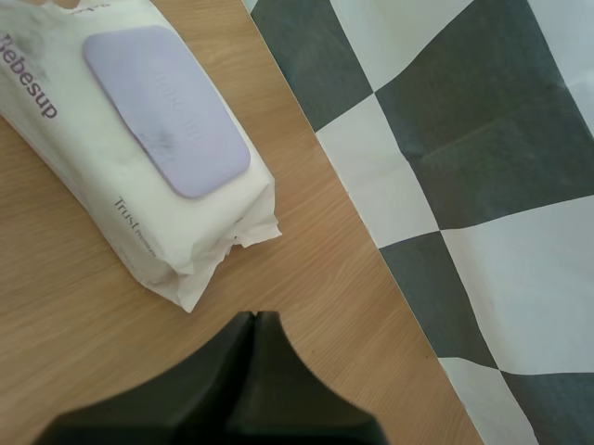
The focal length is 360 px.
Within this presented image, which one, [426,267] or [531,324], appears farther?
[426,267]

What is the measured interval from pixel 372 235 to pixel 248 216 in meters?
0.204

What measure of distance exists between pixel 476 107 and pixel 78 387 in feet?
1.124

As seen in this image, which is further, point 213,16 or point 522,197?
point 213,16

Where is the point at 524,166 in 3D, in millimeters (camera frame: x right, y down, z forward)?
(170, -45, 269)

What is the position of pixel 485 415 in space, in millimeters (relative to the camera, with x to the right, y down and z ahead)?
(225, 229, 428)

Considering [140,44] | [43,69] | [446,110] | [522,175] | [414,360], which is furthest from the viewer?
[414,360]

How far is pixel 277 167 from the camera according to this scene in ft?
1.219

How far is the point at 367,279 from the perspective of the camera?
40.8cm

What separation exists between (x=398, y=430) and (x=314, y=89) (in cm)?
38.1

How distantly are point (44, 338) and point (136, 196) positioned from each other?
0.354 ft

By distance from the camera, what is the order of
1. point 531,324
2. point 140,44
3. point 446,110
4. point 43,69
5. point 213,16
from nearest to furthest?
1. point 43,69
2. point 140,44
3. point 446,110
4. point 531,324
5. point 213,16

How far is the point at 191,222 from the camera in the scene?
222 millimetres

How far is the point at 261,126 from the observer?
14.68 inches

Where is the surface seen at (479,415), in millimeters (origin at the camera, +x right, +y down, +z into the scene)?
(222, 234, 438)

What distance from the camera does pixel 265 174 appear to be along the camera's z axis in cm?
27.5

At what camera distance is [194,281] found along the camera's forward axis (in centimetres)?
23.7

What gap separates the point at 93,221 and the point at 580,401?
1.453 ft

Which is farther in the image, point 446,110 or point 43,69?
point 446,110

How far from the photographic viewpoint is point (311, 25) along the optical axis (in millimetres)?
376

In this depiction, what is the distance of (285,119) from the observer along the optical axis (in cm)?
39.8

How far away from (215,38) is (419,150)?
237mm

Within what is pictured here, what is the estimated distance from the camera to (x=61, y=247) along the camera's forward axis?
0.238 metres
